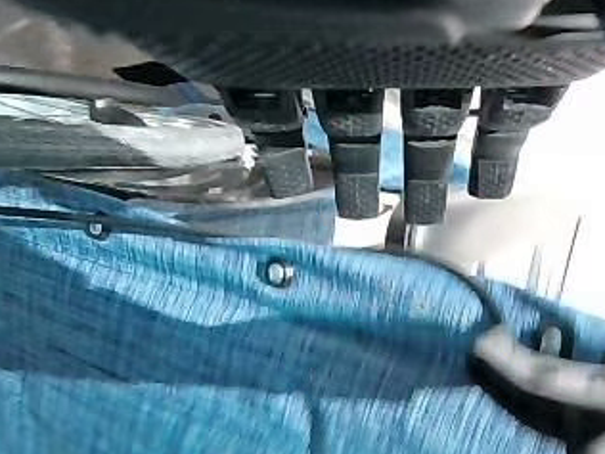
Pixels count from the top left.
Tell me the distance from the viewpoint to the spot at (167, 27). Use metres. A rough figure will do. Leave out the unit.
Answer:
0.07
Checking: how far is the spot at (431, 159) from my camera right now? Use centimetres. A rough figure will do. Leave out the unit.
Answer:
16
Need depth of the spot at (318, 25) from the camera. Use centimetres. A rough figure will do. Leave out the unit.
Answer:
7
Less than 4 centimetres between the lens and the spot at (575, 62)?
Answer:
No
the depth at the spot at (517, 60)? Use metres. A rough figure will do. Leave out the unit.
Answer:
0.08
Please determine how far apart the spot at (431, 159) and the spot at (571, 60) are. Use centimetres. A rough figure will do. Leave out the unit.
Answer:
8
